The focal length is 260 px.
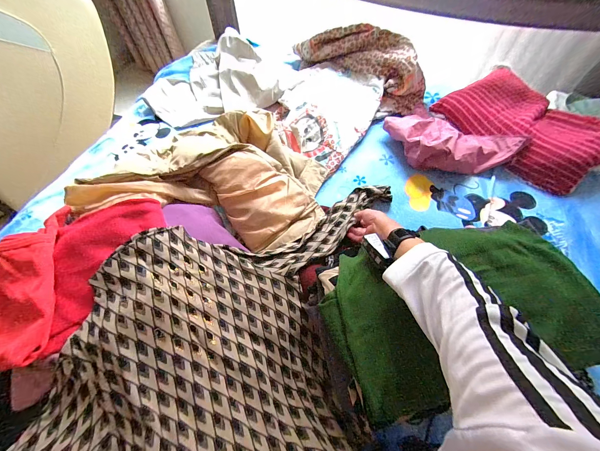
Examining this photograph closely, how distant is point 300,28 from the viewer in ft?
4.283

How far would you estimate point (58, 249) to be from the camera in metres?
0.508

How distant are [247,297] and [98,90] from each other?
123.2cm

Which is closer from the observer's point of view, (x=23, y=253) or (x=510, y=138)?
(x=23, y=253)

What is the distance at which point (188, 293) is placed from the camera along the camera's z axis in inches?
20.43

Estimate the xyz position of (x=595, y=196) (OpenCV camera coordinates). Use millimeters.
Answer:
(785, -77, 699)

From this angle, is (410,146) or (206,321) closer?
(206,321)

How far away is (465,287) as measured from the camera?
1.093ft

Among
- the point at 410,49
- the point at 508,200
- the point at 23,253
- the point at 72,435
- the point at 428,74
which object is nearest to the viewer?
the point at 72,435

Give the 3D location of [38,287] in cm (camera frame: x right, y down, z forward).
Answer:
(-47.4, 11.2, 47.7)

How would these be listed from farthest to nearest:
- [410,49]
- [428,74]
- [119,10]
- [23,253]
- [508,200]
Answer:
[119,10]
[428,74]
[410,49]
[508,200]
[23,253]

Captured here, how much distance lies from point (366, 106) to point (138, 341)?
34.15 inches

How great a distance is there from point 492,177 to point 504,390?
75.9 cm

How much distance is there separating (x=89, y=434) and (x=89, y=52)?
4.407 ft

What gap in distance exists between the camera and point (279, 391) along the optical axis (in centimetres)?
50.1

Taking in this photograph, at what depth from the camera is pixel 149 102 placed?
0.921m

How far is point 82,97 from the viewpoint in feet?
3.650

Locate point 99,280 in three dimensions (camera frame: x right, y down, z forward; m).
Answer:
(-0.369, 0.102, 0.485)

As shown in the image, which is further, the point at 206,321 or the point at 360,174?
the point at 360,174

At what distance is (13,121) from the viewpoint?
939 mm

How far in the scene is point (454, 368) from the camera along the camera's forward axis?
261mm

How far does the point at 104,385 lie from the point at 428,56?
1.586 meters

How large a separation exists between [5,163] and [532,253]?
158.6 cm
